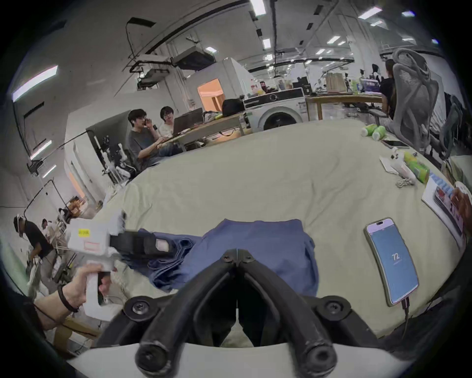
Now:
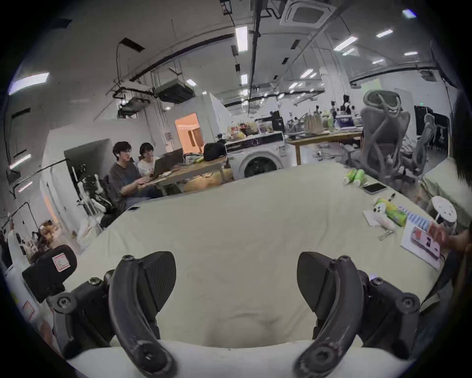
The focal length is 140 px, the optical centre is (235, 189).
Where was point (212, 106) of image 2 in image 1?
[234, 72]
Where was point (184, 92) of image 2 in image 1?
[204, 58]
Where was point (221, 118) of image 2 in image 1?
[245, 83]
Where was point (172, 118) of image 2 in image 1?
[194, 85]
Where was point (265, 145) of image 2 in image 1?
[285, 101]
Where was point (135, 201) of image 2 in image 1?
[156, 160]
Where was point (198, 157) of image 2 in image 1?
[217, 114]
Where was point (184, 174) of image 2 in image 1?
[202, 130]
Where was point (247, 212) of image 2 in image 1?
[255, 154]
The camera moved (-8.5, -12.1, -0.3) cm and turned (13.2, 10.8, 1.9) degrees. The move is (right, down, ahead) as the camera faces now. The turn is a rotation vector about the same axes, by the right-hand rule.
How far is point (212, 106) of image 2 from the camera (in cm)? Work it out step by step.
Match in image 1: (234, 72)
Lens distortion: too large to triangulate
Depth ≈ 544.4 cm
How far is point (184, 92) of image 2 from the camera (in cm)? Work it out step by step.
Match in image 1: (204, 58)
Lens distortion: too large to triangulate
Depth ≈ 453.7 cm
